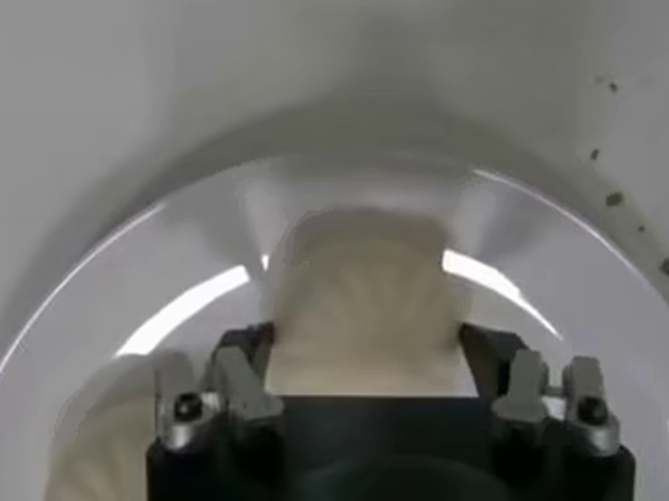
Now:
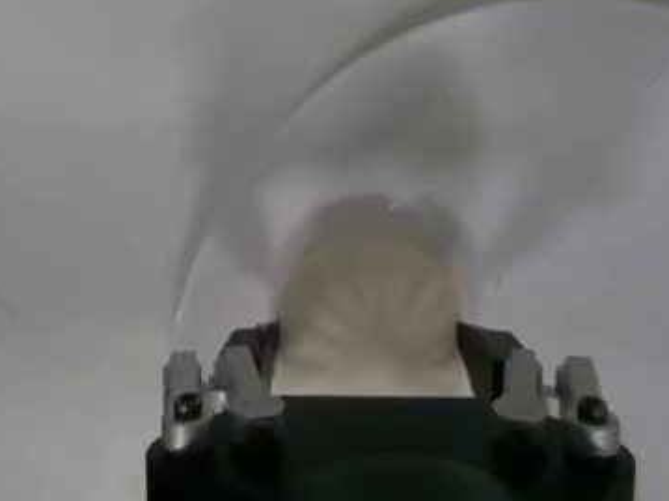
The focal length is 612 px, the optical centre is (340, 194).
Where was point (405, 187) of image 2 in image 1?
[192, 335]
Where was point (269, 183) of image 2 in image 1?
[43, 351]
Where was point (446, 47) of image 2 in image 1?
[214, 201]
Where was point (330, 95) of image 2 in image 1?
[98, 260]
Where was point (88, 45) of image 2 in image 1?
out of view
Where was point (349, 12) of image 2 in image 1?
[127, 158]
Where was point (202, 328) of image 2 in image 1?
out of view
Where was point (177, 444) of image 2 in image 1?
on the gripper
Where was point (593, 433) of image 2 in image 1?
on the gripper
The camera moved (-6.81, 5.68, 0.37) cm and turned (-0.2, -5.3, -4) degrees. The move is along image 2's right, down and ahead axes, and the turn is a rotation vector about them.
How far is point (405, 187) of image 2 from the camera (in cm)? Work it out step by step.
Match in image 1: (192, 335)
Lens distortion: small
Corrected for the turn = (192, 335) rotated by (0.2, 5.3, 4) degrees = (242, 322)
Disparity in x = 242 − 405 = -163 px
Pixels from centre = 242 − 340 = -98 px
Depth = (focal length × move right − pixels from centre × move ahead) ÷ disparity = (612 × (-6.81) − (-98) × 0.37) ÷ (-163) = (-4167.72 − (-36.26)) ÷ (-163) = -4131.46 ÷ (-163) = 25.3 cm
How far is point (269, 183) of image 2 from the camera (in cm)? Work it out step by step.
Match in image 1: (43, 351)
Lens distortion: small
Corrected for the turn = (43, 351) rotated by (0.2, 5.3, 4) degrees = (101, 324)
Disparity in x = 101 − 269 = -168 px
Pixels from centre = 101 − 340 = -239 px
Depth = (focal length × move right − pixels from centre × move ahead) ÷ disparity = (612 × (-6.81) − (-239) × 0.37) ÷ (-168) = (-4167.72 − (-88.43)) ÷ (-168) = -4079.29 ÷ (-168) = 24.3 cm
